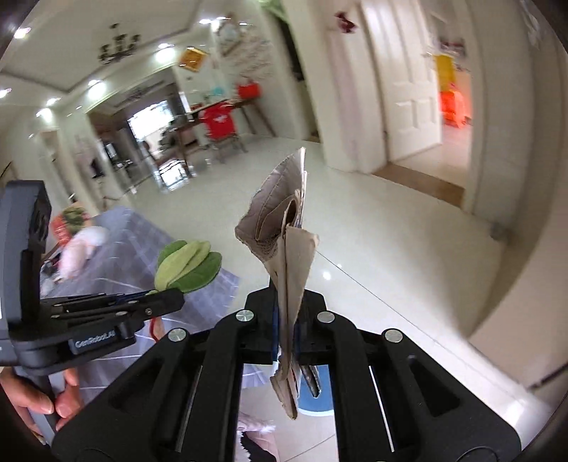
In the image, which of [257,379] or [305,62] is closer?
[257,379]

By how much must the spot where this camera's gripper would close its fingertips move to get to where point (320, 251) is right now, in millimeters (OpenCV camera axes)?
(172, 125, 949)

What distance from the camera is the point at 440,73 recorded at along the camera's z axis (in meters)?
1.750

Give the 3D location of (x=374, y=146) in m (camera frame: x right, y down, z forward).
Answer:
(0.659, -0.533, 1.478)

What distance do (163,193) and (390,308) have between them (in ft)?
9.236

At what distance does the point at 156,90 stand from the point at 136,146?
134.3 cm

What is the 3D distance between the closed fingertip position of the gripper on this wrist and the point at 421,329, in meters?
0.775

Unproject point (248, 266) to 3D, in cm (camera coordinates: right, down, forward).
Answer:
(-19.8, 25.0, 113.2)

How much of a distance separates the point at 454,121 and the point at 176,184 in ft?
12.412

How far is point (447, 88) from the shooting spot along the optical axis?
181.1 centimetres

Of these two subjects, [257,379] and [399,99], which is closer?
[257,379]

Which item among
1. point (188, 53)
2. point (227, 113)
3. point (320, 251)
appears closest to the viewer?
point (320, 251)

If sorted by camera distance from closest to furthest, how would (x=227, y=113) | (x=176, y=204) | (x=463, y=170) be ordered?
(x=463, y=170), (x=176, y=204), (x=227, y=113)

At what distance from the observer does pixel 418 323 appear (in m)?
0.630

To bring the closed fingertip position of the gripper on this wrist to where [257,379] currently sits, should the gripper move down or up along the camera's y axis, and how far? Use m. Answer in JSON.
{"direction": "down", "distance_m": 0.296}

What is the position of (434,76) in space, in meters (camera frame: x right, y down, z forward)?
(1.334, -1.277, 1.311)

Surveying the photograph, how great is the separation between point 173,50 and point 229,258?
426.7 centimetres

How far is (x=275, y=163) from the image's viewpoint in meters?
2.219

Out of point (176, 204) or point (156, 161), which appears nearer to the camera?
point (176, 204)

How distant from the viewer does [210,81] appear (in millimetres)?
3530

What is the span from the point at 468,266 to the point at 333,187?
105.7cm

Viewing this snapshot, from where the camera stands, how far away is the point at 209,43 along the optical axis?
2969 millimetres

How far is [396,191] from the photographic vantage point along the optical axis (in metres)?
1.301

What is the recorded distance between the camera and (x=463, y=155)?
1.439m

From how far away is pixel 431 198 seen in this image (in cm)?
114.5

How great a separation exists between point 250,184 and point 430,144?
1.746 m

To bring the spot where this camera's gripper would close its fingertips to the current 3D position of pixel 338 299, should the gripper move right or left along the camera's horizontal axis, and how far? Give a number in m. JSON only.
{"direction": "right", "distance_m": 0.211}
